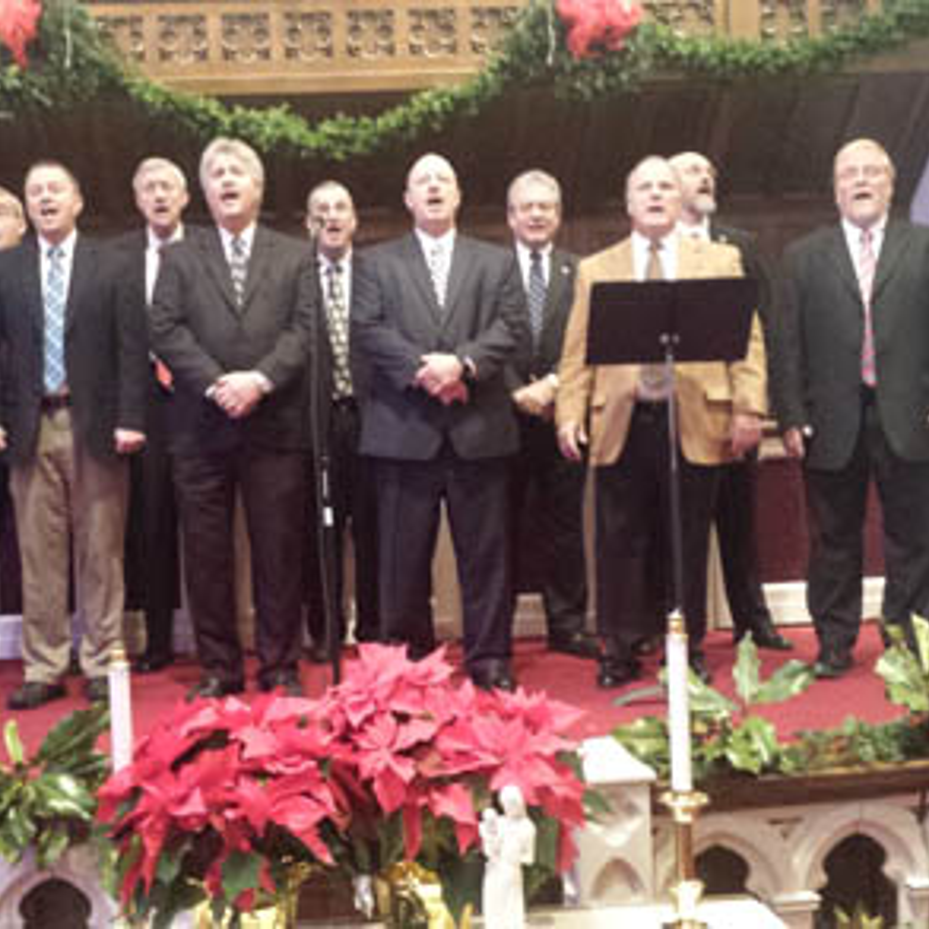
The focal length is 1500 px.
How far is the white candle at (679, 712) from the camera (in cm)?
186.2
